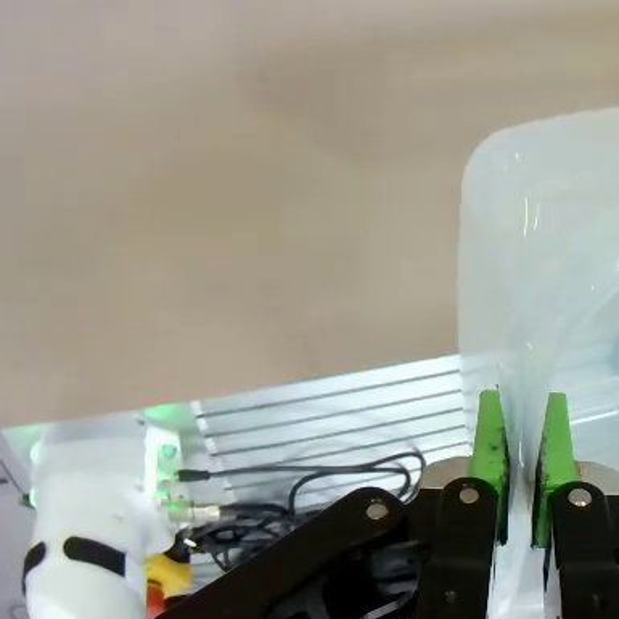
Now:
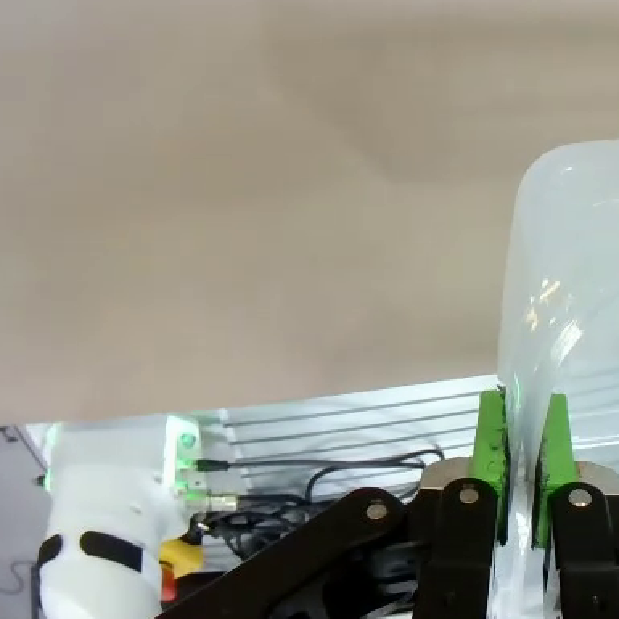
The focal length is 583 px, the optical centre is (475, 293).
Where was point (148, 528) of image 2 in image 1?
[131, 535]
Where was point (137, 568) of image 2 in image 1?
[120, 573]
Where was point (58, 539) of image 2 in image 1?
[42, 546]
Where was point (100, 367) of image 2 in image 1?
[75, 361]
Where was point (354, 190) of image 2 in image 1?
[311, 174]
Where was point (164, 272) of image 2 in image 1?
[134, 261]
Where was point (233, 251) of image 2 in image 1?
[199, 238]
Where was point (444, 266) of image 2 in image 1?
[403, 247]
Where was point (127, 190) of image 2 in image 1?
[97, 181]
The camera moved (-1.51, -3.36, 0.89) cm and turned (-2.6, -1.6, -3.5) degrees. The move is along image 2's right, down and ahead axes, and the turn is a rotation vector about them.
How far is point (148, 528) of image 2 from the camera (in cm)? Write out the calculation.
Match in image 1: (131, 535)
Lens distortion: too large to triangulate
Depth ≈ 43.8 cm
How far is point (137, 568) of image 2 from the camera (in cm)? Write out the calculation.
Match in image 1: (120, 573)
Lens distortion: too large to triangulate
Depth ≈ 39.3 cm
